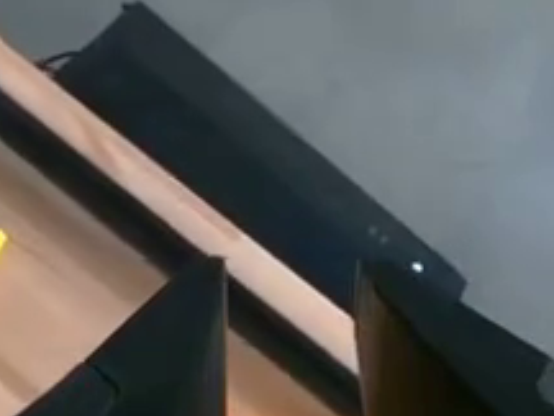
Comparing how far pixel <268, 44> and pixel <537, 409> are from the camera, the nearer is pixel <537, 409>.
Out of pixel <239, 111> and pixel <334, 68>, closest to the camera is pixel <239, 111>.
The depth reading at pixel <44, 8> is 1.4 meters.
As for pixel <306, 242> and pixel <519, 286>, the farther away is pixel <519, 286>.
